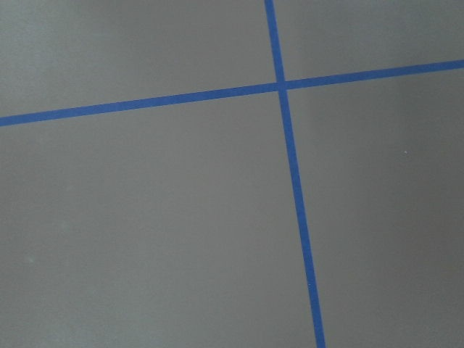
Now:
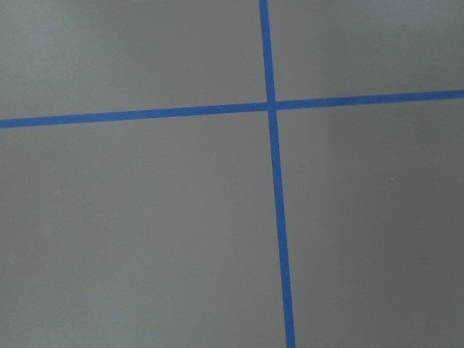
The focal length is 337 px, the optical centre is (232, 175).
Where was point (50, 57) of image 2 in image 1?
[51, 49]
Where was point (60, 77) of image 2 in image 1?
[63, 69]
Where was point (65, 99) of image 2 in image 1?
[71, 92]
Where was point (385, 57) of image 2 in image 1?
[391, 30]
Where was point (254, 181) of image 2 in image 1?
[269, 163]
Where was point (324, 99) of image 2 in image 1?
[333, 76]
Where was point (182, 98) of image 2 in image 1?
[191, 83]
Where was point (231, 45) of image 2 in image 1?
[237, 26]
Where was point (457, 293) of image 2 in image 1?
out of view
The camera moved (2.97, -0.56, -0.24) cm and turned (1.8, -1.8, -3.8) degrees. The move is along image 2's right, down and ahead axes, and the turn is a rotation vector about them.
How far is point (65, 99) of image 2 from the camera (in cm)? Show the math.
Match in image 1: (71, 92)
Lens distortion: small
Corrected for the turn = (71, 92) rotated by (-1.8, 1.8, 3.8) degrees = (90, 94)
Parallax in x = 90 - 65 = 25 px
Pixels from centre = 90 - 232 = -142 px
Depth = (focal length × move right - pixels from centre × move ahead) / parallax = (337 × 2.97 - (-142) × (-0.24)) / 25 = (1000.89 - 34.08) / 25 = 966.81 / 25 = 38.7 cm
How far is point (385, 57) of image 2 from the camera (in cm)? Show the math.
Match in image 1: (391, 30)
Lens distortion: small
Corrected for the turn = (391, 30) rotated by (-1.8, 1.8, 3.8) degrees = (411, 51)
Parallax in x = 411 - 385 = 26 px
Pixels from centre = 411 - 232 = 179 px
Depth = (focal length × move right - pixels from centre × move ahead) / parallax = (337 × 2.97 - 179 × (-0.24)) / 26 = (1000.89 - (-42.96)) / 26 = 1043.85 / 26 = 40.1 cm
